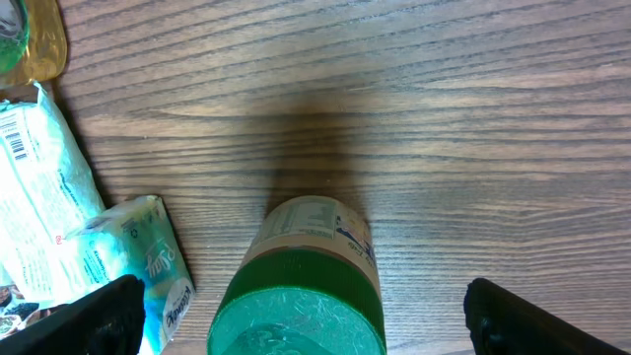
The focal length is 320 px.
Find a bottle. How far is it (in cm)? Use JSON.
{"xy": [34, 45], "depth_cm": 15.3}
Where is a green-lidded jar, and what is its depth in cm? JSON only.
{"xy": [301, 309], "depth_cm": 10.0}
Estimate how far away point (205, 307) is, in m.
0.217
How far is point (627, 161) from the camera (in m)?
0.162
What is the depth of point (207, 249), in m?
0.202
